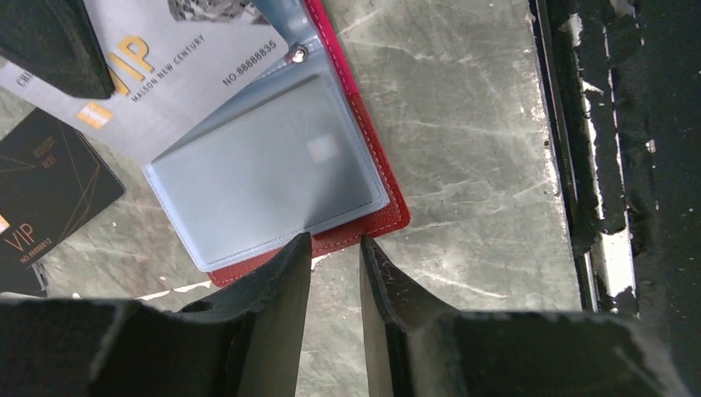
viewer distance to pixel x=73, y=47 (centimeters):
10.7
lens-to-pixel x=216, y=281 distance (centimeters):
17.8
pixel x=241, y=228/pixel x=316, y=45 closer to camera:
pixel x=316, y=45
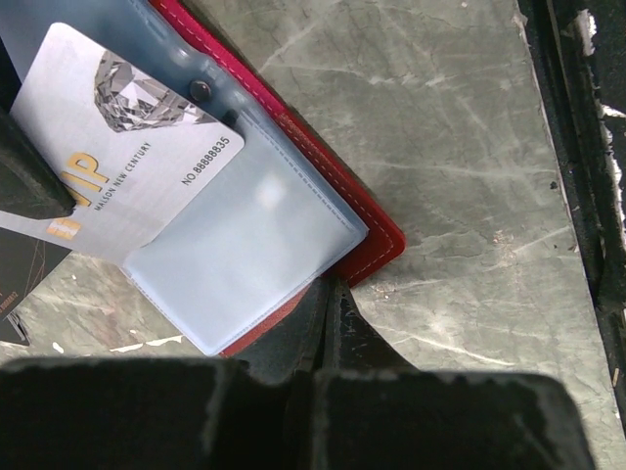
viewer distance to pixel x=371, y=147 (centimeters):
12.7
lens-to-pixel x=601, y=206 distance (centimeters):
11.1
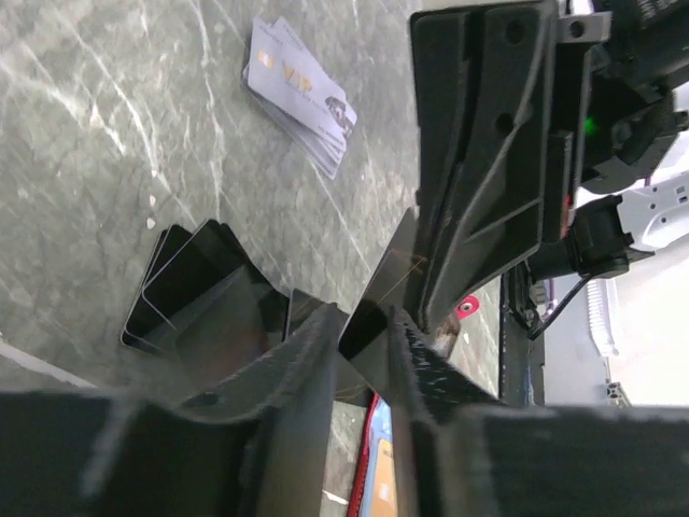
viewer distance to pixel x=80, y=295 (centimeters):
17.7
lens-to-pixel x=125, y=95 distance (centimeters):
21.3
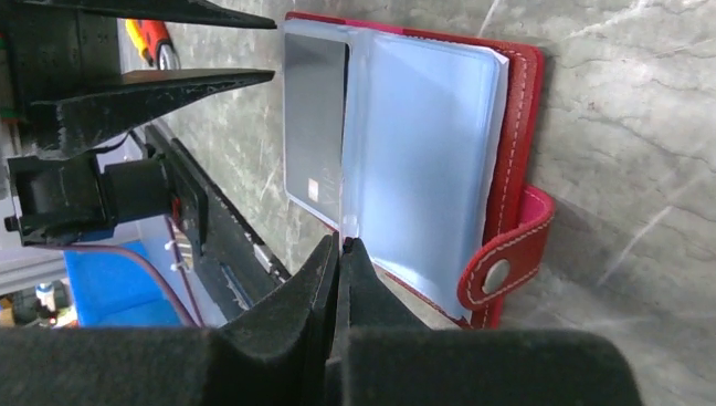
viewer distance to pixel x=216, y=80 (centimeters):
23.0
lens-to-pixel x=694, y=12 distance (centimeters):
10.3
